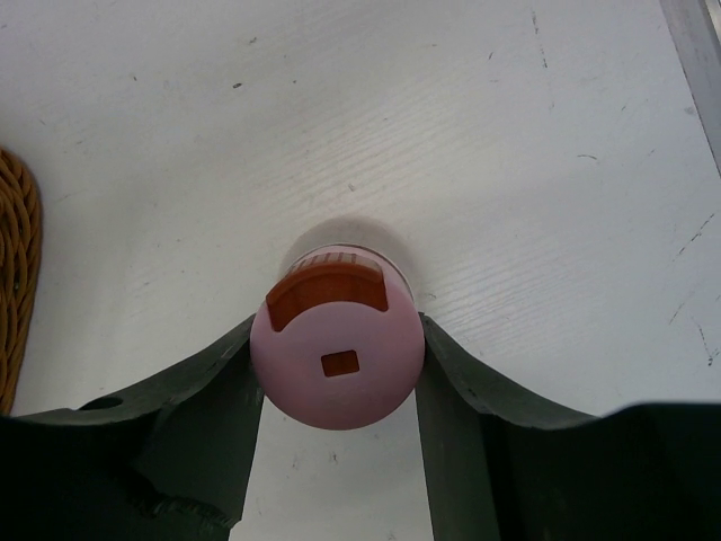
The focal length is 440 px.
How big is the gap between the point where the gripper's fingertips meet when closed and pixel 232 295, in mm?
98

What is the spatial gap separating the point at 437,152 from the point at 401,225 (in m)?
0.039

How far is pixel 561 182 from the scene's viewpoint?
0.685 feet

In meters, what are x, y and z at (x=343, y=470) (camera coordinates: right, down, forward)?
(-0.010, 0.104, 0.237)

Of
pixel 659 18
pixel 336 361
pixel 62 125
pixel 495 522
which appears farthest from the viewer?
pixel 62 125

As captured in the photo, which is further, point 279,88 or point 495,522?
point 279,88

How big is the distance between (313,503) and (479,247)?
0.538ft

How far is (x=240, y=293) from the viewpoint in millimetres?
226

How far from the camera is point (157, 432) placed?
0.224ft

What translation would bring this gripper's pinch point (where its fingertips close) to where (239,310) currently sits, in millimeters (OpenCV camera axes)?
(-56, 1, 78)

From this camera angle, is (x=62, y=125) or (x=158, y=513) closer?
(x=158, y=513)

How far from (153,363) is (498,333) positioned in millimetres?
181

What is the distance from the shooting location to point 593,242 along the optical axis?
21.2 centimetres

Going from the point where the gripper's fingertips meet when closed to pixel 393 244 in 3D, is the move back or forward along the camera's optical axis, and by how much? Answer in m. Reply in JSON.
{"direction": "forward", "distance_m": 0.068}

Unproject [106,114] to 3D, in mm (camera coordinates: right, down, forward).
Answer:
(-127, -81, 218)

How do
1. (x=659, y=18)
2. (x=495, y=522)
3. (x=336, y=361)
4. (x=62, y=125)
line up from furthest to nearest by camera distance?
(x=62, y=125), (x=659, y=18), (x=336, y=361), (x=495, y=522)

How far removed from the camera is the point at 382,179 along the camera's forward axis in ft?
0.702

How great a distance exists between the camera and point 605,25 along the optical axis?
0.198 meters

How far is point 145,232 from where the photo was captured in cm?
22.5

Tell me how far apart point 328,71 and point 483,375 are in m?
0.170

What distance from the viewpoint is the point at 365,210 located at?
21.7 centimetres

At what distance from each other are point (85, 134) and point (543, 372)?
0.856 feet

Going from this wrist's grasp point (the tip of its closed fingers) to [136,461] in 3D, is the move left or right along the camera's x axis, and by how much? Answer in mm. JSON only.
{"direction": "left", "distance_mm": 26}

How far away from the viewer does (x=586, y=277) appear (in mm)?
214

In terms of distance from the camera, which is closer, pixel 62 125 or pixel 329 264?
pixel 329 264

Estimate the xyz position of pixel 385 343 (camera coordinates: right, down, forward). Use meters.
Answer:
(0.007, 0.017, 0.117)

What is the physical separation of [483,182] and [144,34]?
17.9 cm
